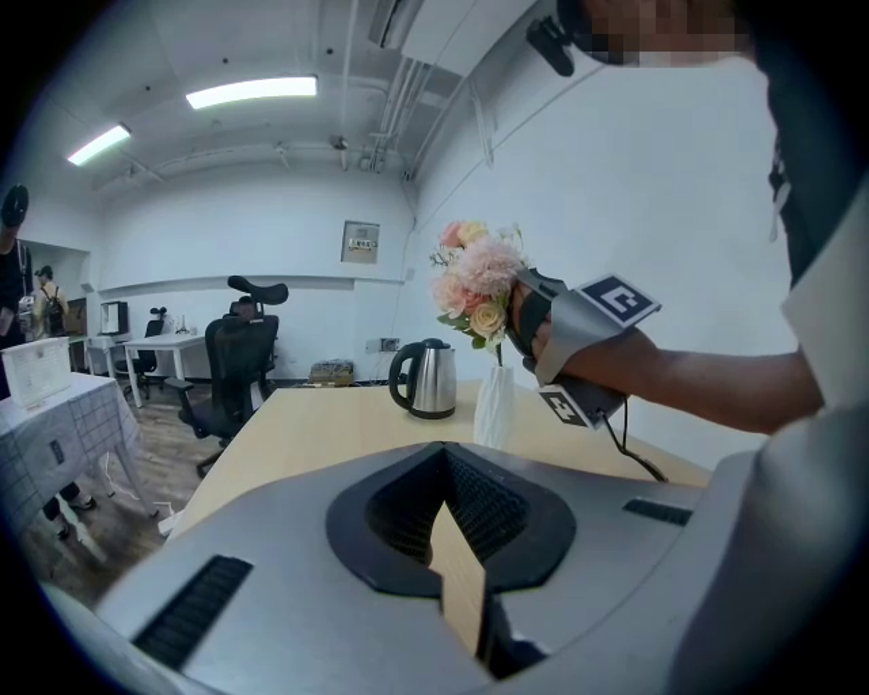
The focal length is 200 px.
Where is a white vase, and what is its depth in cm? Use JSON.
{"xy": [493, 403], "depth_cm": 35.2}
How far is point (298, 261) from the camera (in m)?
2.13
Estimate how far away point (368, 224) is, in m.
2.37
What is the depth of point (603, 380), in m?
0.16
